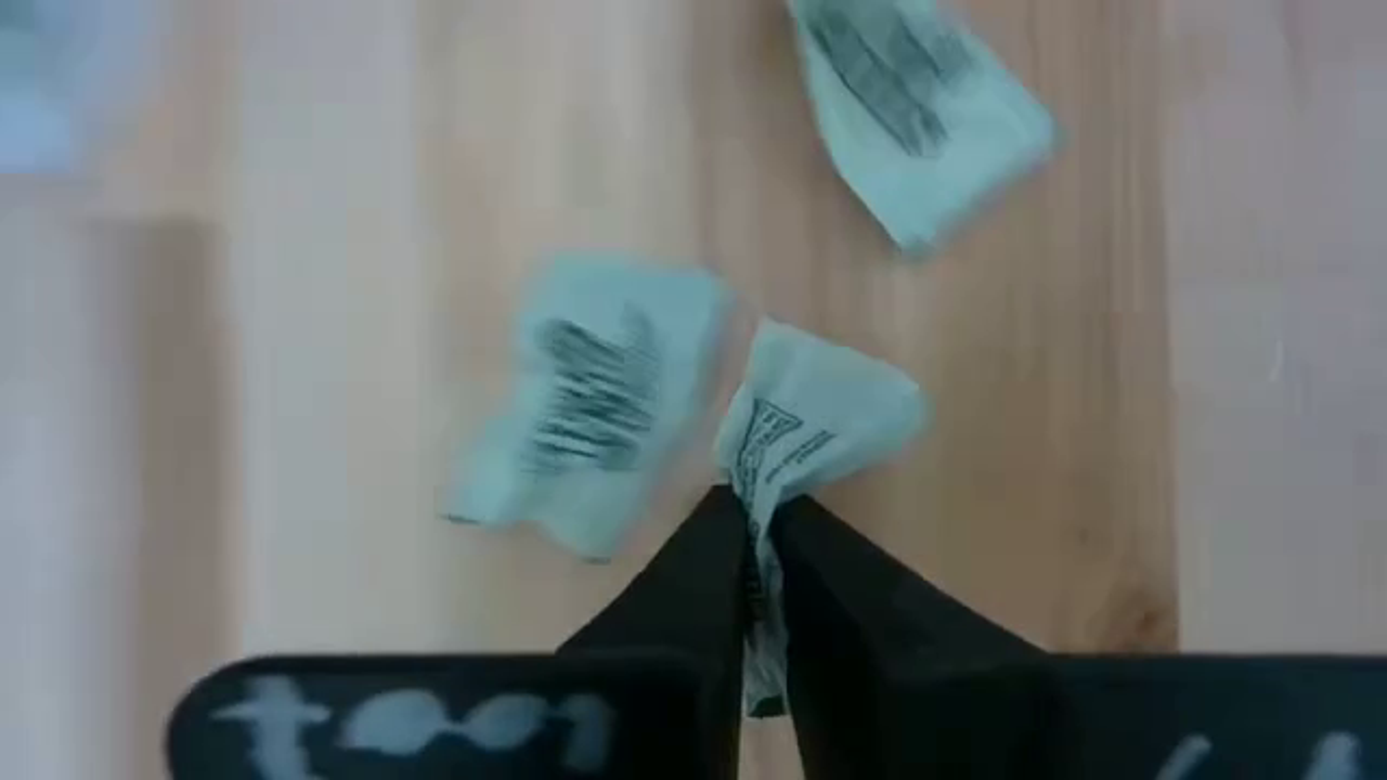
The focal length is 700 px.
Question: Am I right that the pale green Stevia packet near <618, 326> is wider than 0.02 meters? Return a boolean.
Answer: true

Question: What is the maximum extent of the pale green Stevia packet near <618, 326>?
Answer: roughly 0.053 meters

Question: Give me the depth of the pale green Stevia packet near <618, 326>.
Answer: roughly 0.129 meters

